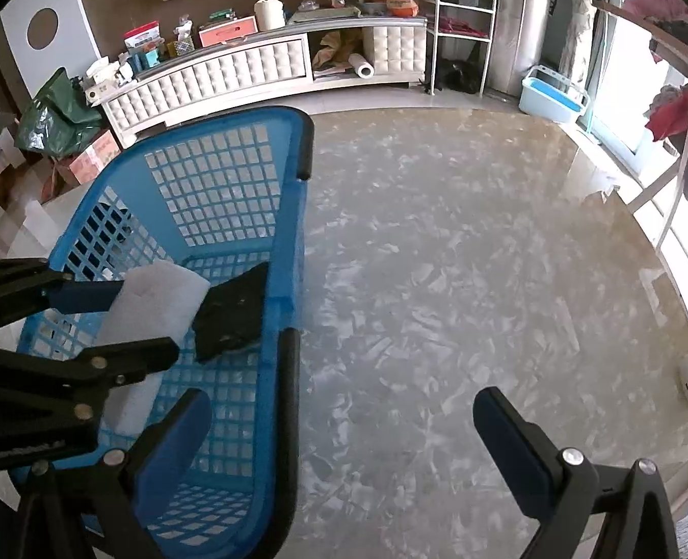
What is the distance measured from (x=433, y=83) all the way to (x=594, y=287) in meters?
1.46

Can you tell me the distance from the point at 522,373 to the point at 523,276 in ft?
0.31

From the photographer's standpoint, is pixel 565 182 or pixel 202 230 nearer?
pixel 202 230

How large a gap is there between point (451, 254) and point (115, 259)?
0.30 metres

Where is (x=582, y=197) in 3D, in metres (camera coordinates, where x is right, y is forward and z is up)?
(0.322, 0.320, 0.117)

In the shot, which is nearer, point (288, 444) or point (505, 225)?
point (288, 444)

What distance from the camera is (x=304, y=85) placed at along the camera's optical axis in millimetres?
1303

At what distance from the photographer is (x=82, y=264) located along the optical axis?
0.17 m

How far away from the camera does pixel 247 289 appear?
24.9 centimetres

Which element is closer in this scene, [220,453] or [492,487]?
[492,487]

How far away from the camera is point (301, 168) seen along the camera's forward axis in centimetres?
16.3

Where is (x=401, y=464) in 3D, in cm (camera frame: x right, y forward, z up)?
(3.9, 17.9, -12.3)

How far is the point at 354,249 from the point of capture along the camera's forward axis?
281mm

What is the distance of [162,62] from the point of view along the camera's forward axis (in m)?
1.01

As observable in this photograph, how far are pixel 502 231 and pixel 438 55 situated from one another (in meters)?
1.50

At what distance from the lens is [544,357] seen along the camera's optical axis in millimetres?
214

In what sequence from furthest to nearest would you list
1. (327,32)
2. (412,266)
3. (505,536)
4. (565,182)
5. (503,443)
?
(327,32)
(565,182)
(412,266)
(505,536)
(503,443)

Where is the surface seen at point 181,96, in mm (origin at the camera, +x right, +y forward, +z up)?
(-797, 1196, 921)

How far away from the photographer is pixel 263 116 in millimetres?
199

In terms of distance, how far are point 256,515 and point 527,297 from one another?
0.27 meters

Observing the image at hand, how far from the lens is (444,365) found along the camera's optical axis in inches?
8.56

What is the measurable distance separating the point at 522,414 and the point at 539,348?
0.06 m

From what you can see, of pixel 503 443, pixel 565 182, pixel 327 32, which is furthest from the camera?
pixel 327 32
